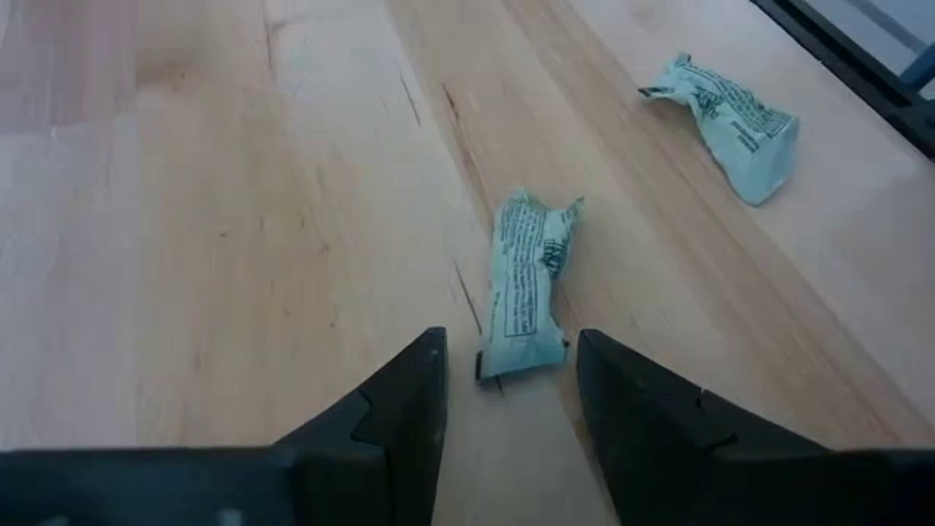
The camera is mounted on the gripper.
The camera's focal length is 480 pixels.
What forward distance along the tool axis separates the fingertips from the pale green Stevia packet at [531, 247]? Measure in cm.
1.1 cm
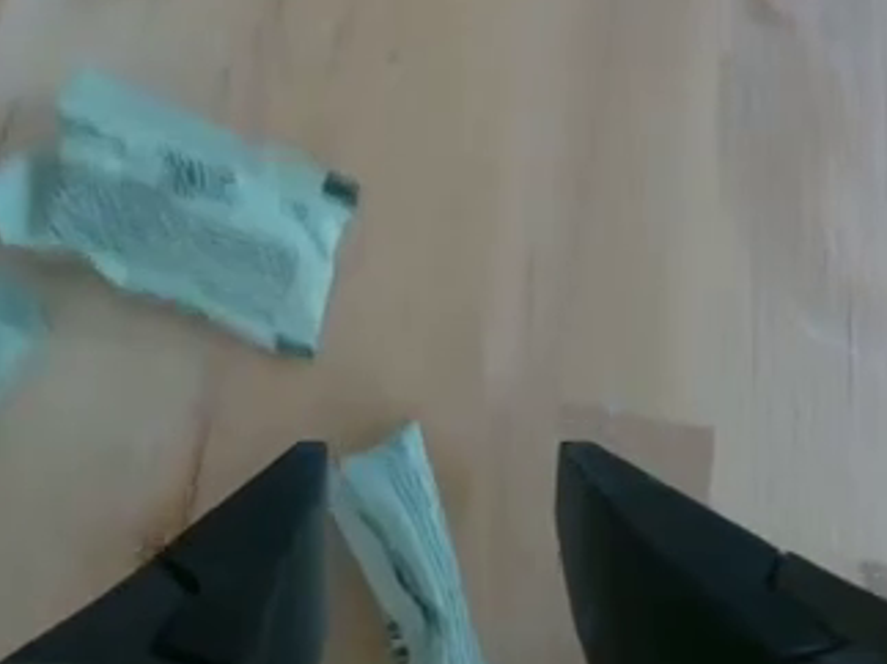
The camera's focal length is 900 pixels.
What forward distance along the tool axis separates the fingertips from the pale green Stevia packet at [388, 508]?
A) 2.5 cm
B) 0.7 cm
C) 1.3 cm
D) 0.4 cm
A
